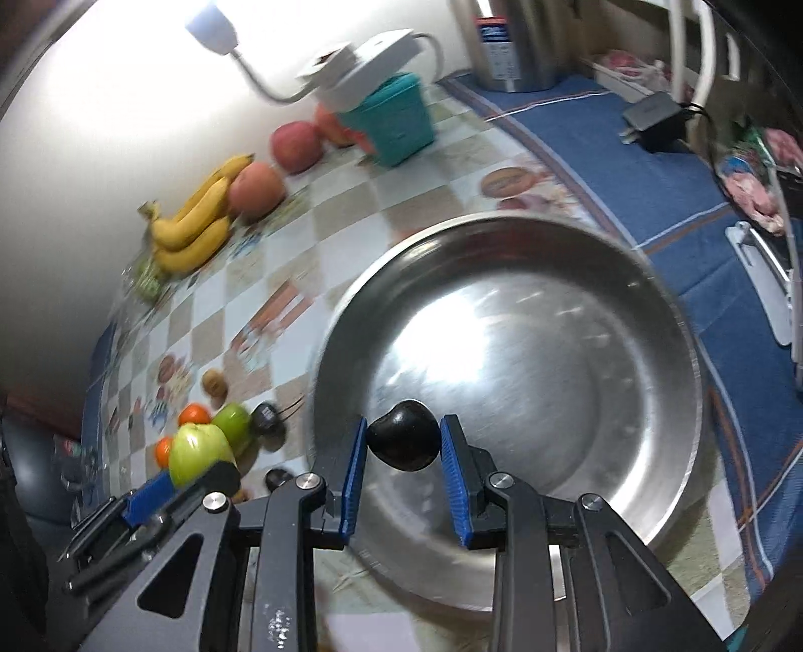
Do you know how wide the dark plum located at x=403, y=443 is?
~0.028 m
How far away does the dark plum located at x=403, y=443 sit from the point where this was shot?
~0.111 m
